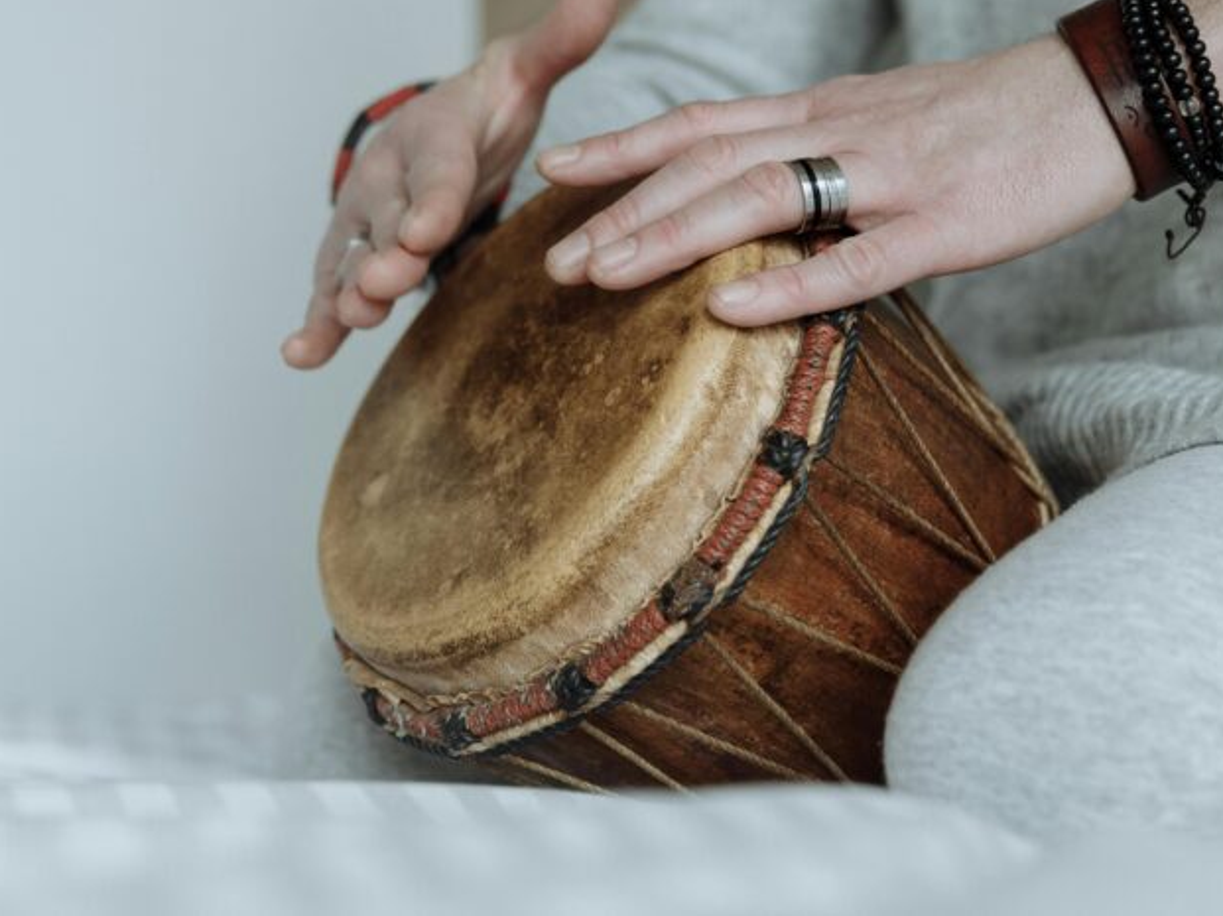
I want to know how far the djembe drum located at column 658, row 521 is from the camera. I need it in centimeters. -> roughly 81 cm
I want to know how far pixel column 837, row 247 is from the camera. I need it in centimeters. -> roughly 83 cm
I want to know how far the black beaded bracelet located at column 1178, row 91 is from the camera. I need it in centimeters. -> roughly 83 cm
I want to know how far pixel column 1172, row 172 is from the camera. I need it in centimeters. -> roughly 84 cm
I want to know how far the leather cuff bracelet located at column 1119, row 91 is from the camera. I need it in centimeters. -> roughly 84 cm
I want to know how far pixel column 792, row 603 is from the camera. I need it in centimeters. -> roughly 83 cm
